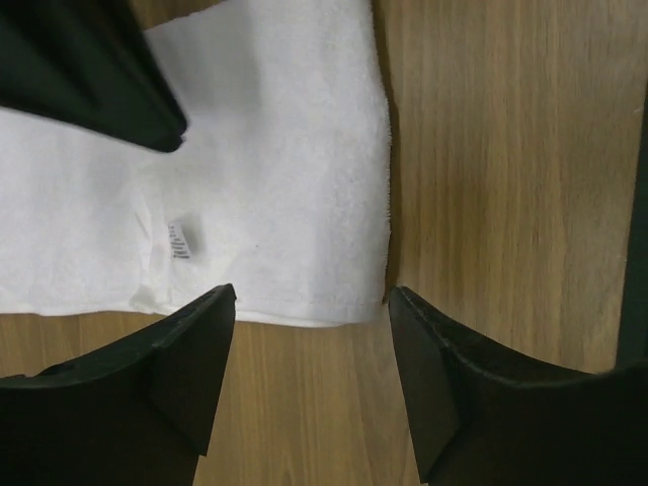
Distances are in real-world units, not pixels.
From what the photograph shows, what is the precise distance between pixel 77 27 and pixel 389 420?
0.24 m

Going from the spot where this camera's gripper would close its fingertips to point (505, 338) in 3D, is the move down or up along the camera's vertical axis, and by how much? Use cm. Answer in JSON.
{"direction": "down", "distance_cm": 2.8}

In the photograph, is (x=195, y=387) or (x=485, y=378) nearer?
(x=485, y=378)

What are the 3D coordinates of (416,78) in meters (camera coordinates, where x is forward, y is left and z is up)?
(0.191, -0.043, 0.082)

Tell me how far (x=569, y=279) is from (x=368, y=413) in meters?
0.13

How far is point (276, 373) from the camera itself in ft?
0.84

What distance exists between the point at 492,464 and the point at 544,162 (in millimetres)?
148

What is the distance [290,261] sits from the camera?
23.8cm

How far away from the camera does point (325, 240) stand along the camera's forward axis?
0.740 ft

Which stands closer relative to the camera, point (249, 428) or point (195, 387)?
point (195, 387)

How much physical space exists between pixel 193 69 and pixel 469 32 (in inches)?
6.29

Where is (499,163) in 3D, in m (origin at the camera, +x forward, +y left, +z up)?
(0.181, -0.079, 0.039)

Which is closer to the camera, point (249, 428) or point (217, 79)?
point (217, 79)

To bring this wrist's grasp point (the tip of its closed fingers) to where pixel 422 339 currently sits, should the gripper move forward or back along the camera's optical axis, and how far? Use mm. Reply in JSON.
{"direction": "back", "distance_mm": 48}

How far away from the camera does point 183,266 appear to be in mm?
274

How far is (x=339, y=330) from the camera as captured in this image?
0.761 feet

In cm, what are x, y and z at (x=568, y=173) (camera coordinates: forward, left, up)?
(17.0, -10.5, 3.3)

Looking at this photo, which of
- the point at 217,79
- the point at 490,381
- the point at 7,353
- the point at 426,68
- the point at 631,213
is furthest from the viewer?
the point at 7,353

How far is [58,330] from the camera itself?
358mm

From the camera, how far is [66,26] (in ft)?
0.48

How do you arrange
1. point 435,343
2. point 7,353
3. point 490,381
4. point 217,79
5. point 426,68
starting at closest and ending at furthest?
point 490,381 < point 435,343 < point 426,68 < point 217,79 < point 7,353

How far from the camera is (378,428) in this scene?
0.23m

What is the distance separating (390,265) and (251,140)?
109 mm

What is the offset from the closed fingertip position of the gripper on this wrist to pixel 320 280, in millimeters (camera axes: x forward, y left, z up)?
(82, -2, -3)

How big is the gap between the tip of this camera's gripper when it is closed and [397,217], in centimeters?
7.8

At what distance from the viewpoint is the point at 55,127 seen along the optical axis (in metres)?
0.30

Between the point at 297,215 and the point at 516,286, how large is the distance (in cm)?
12.1
